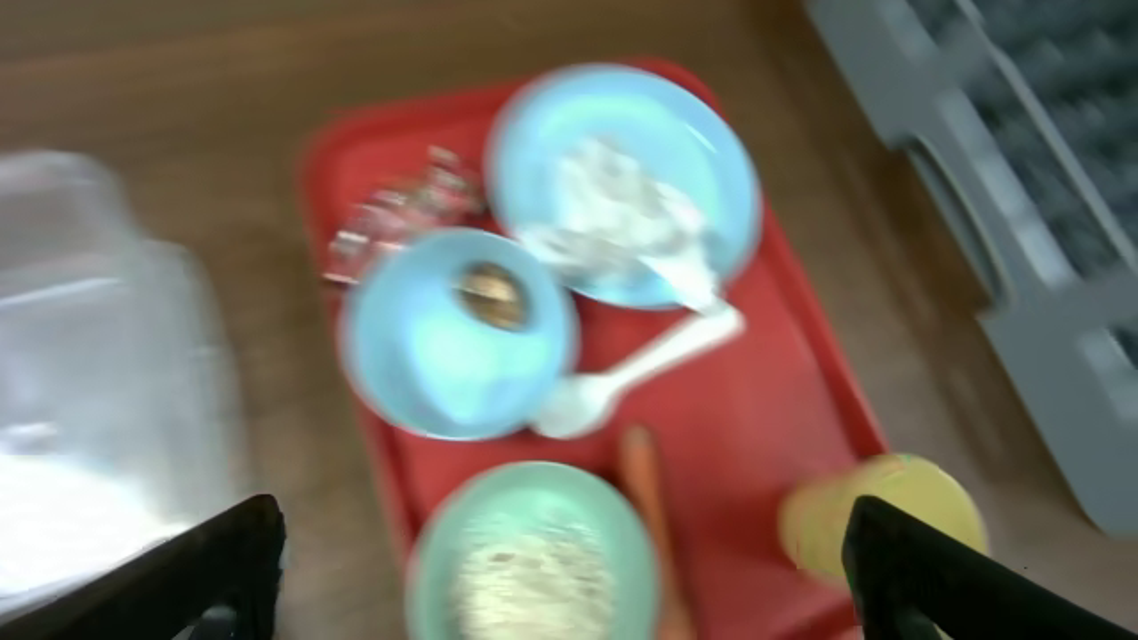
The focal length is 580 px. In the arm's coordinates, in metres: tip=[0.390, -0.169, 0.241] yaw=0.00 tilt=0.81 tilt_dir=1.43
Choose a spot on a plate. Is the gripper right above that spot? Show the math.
Plate: at (530, 496)
Going straight down, the gripper lands at: (500, 524)
Offset right in the picture ≈ 0.015 m
Offset up in the picture ≈ 0.015 m
Picture right, in the arm's axes = (cos(yaw), sin(yaw)) = (cos(0.00), sin(0.00)) = (1.000, 0.000)
Picture up, in the arm's axes = (-sin(yaw), cos(yaw)) = (0.000, 1.000)
Move = offset right · picture right + offset up · picture up = 0.015 · (1.000, 0.000) + 0.015 · (0.000, 1.000) = (0.015, 0.015) m
Target = tip + move = (0.390, -0.169) + (0.015, 0.015) = (0.405, -0.154) m
Length of the move = √(0.015² + 0.015²) = 0.021 m
Lined up (within 0.02 m)? 0.021 ≥ 0.02, so no
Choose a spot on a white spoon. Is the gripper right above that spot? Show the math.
White spoon: at (578, 408)
Going straight down, the gripper lands at: (500, 524)
Offset right in the picture ≈ 0.043 m
Offset up in the picture ≈ 0.067 m
Picture right, in the arm's axes = (cos(yaw), sin(yaw)) = (cos(0.00), sin(0.00)) = (1.000, 0.000)
Picture up, in the arm's axes = (-sin(yaw), cos(yaw)) = (0.000, 1.000)
Move = offset right · picture right + offset up · picture up = 0.043 · (1.000, 0.000) + 0.067 · (0.000, 1.000) = (0.043, 0.067) m
Target = tip + move = (0.390, -0.169) + (0.043, 0.067) = (0.433, -0.102) m
Length of the move = √(0.043² + 0.067²) = 0.080 m
Lined up (within 0.02 m)? 0.080 ≥ 0.02, so no
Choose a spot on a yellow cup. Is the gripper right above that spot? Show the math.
Yellow cup: at (907, 480)
Going straight down, the gripper lands at: (500, 524)
Offset right in the picture ≈ 0.198 m
Offset up in the picture ≈ 0.023 m
Picture right, in the arm's axes = (cos(yaw), sin(yaw)) = (cos(0.00), sin(0.00)) = (1.000, 0.000)
Picture up, in the arm's axes = (-sin(yaw), cos(yaw)) = (0.000, 1.000)
Move = offset right · picture right + offset up · picture up = 0.198 · (1.000, 0.000) + 0.023 · (0.000, 1.000) = (0.198, 0.023) m
Target = tip + move = (0.390, -0.169) + (0.198, 0.023) = (0.588, -0.146) m
Length of the move = √(0.198² + 0.023²) = 0.199 m
Lined up (within 0.02 m)? 0.199 ≥ 0.02, so no
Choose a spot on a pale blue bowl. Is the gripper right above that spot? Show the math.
Pale blue bowl: at (456, 376)
Going straight down, the gripper lands at: (500, 524)
Offset right in the picture ≈ -0.031 m
Offset up in the picture ≈ 0.085 m
Picture right, in the arm's axes = (cos(yaw), sin(yaw)) = (cos(0.00), sin(0.00)) = (1.000, 0.000)
Picture up, in the arm's axes = (-sin(yaw), cos(yaw)) = (0.000, 1.000)
Move = offset right · picture right + offset up · picture up = -0.031 · (1.000, 0.000) + 0.085 · (0.000, 1.000) = (-0.031, 0.085) m
Target = tip + move = (0.390, -0.169) + (-0.031, 0.085) = (0.359, -0.084) m
Length of the move = √((-0.031)² + 0.085²) = 0.090 m
Lined up (within 0.02 m)? 0.090 ≥ 0.02, so no
